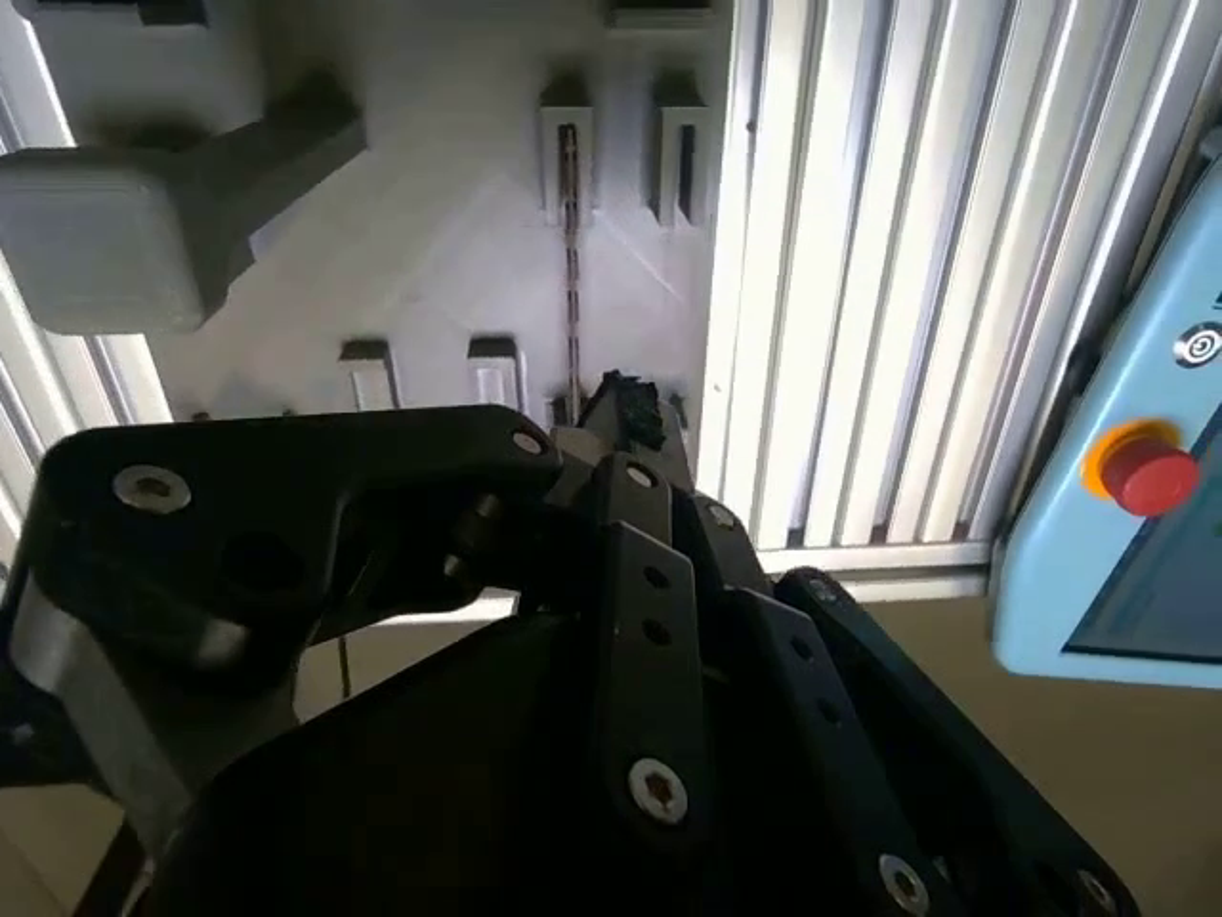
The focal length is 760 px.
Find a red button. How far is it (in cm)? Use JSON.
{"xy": [1148, 476], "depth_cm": 27.8}
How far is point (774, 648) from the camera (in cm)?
8.8
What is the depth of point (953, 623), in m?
0.389
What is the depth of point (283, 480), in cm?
8.1
